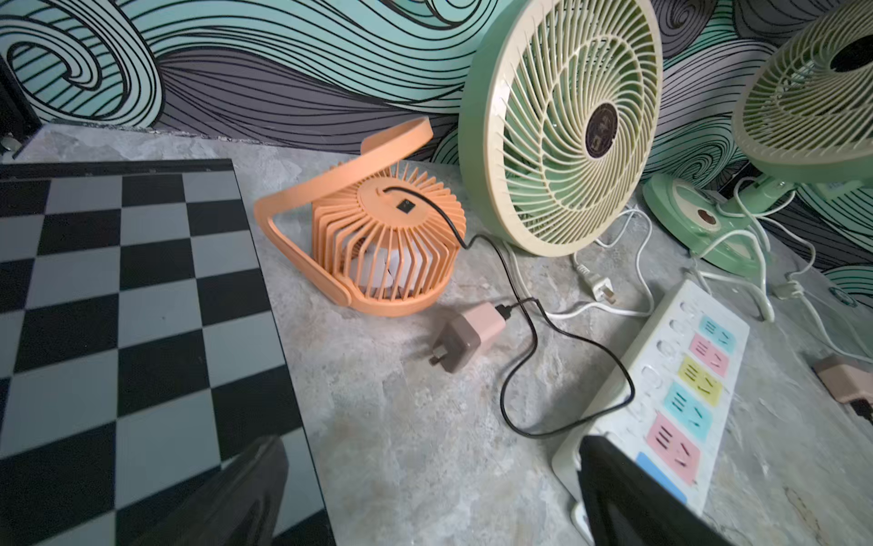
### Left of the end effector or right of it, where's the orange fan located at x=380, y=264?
left

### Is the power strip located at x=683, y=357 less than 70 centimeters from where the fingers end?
yes

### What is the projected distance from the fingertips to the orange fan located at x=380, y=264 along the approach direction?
Still 14.1 centimeters.

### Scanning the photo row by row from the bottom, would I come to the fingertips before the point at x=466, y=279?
Yes.

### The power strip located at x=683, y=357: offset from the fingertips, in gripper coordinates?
Go 22.5 centimeters to the right, 9.5 centimeters down and 15.0 centimeters forward.

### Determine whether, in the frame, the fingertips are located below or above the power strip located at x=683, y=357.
In the frame, the fingertips are below the power strip located at x=683, y=357.

